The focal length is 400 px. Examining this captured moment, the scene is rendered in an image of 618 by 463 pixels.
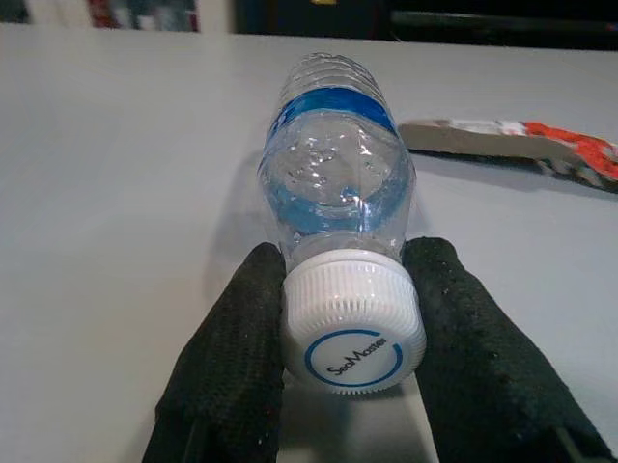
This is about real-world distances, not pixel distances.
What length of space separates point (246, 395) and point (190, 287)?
0.058 m

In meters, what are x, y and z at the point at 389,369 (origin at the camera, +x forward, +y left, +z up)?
(0.079, -0.016, -0.029)

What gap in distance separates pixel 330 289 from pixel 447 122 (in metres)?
0.160

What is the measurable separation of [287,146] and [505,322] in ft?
0.250

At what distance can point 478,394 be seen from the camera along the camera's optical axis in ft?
0.198

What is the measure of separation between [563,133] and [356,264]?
17.3 cm

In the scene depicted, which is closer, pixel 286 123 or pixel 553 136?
pixel 286 123

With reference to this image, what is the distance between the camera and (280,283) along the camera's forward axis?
84 mm

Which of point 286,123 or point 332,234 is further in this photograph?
point 286,123

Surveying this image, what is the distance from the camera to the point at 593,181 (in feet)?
0.601

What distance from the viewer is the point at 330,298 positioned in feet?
0.240

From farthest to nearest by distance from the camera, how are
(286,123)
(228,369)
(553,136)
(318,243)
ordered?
(553,136) > (286,123) > (318,243) > (228,369)

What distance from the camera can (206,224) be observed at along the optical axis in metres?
0.138

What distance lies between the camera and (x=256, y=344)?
6.5 centimetres

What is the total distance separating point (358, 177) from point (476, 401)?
0.208 feet

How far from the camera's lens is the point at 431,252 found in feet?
0.282

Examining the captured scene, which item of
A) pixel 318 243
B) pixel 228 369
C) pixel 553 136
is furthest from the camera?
pixel 553 136

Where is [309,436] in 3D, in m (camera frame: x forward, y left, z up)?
(0.080, 0.001, -0.043)

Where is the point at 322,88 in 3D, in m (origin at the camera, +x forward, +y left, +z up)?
(0.140, -0.003, 0.050)

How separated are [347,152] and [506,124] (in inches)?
5.13

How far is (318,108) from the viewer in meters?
0.124

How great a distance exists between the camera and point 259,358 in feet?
0.210

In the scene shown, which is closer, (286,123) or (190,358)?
(190,358)
